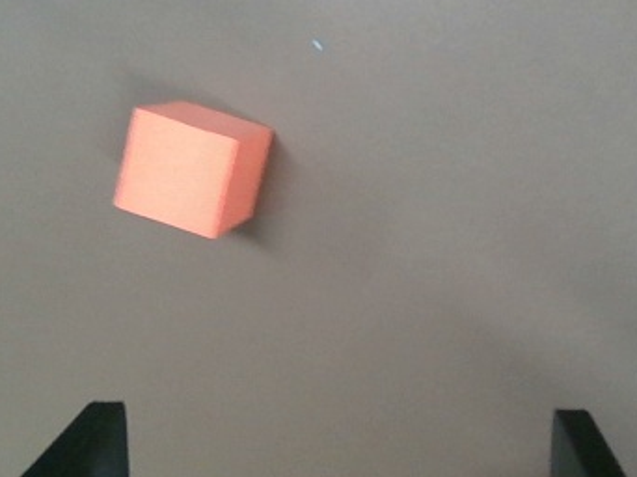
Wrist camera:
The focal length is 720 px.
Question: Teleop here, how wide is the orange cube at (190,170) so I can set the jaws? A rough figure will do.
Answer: 8 centimetres

